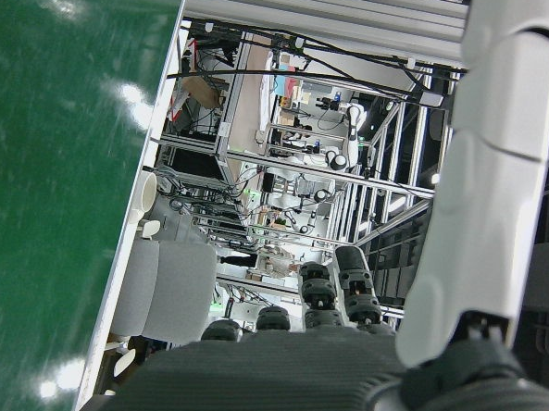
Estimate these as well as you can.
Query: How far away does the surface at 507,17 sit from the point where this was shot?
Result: I'd estimate 0.072 meters.
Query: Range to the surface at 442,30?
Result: Close to 0.471 meters.
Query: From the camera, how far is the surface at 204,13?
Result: Around 0.489 meters.
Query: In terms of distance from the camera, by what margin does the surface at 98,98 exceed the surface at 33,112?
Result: 0.050 meters behind.
